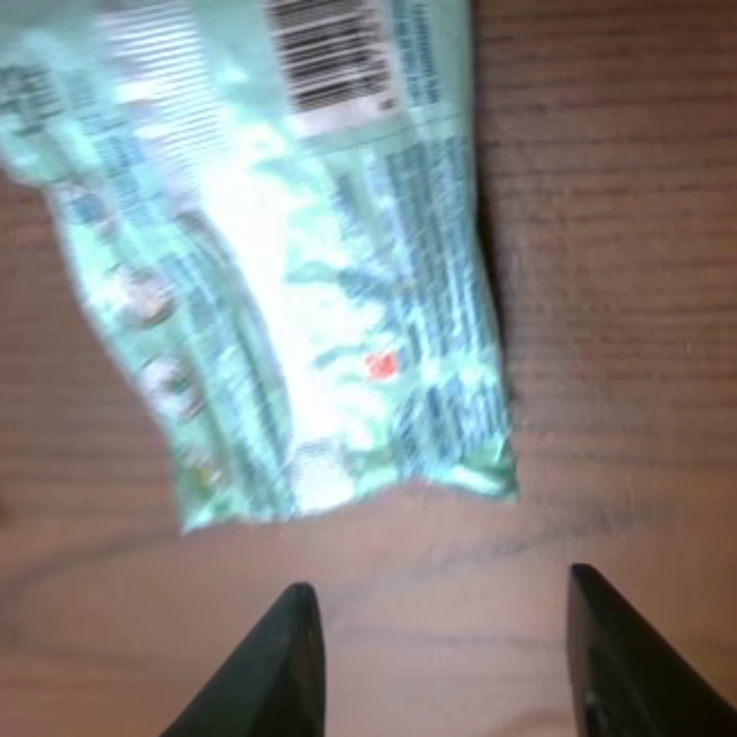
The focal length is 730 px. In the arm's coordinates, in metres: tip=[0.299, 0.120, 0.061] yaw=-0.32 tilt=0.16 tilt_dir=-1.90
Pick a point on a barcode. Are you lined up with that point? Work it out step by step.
Barcode: at (350, 52)
Going straight down, the gripper lands at: (423, 414)
Gap right in the image: about -0.010 m
Gap up in the image: about 0.062 m
Image right, in the arm's axes = (cos(yaw), sin(yaw)) = (cos(-0.32), sin(-0.32)) = (0.949, -0.315)
Image up, in the arm's axes = (-sin(yaw), cos(yaw)) = (0.315, 0.949)
Move = gap right * image right + gap up * image up = -0.010 * (0.949, -0.315) + 0.062 * (0.315, 0.949) = (0.010, 0.062) m
Goal = tip + move = (0.299, 0.120) + (0.010, 0.062) = (0.309, 0.182) m
Distance to move = sqrt(0.010^2 + 0.062^2) = 0.063 m
Lined up (within 0.02 m)? 0.063 >= 0.02, so no
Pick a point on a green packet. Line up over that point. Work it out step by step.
Green packet: at (226, 102)
Going straight down, the gripper lands at: (423, 414)
Gap right in the image: about -0.028 m
Gap up in the image: about 0.055 m
Image right, in the arm's axes = (cos(yaw), sin(yaw)) = (cos(-0.32), sin(-0.32)) = (0.949, -0.315)
Image up, in the arm's axes = (-sin(yaw), cos(yaw)) = (0.315, 0.949)
Move = gap right * image right + gap up * image up = -0.028 * (0.949, -0.315) + 0.055 * (0.315, 0.949) = (-0.009, 0.061) m
Goal = tip + move = (0.299, 0.120) + (-0.009, 0.061) = (0.290, 0.181) m
Distance to move = sqrt((-0.009)^2 + 0.061^2) = 0.062 m
Lined up before moving (within 0.02 m)? 0.062 >= 0.02, so no
